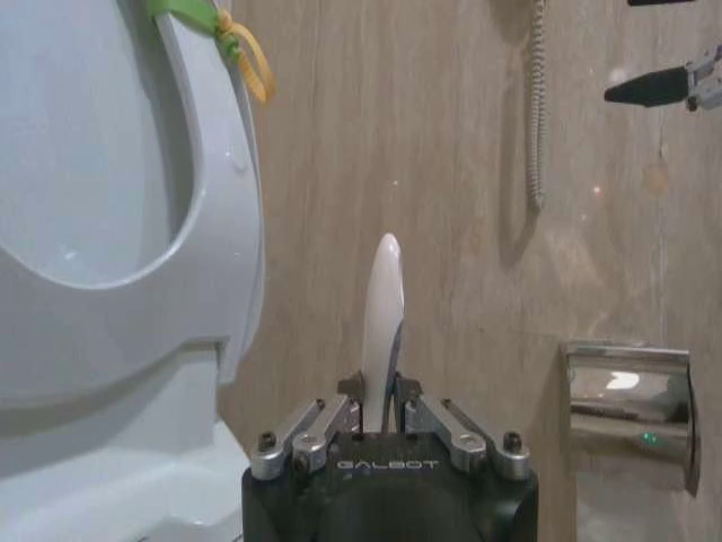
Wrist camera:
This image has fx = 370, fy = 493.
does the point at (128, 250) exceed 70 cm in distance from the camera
no
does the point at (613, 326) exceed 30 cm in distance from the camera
yes
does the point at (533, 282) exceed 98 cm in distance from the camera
no
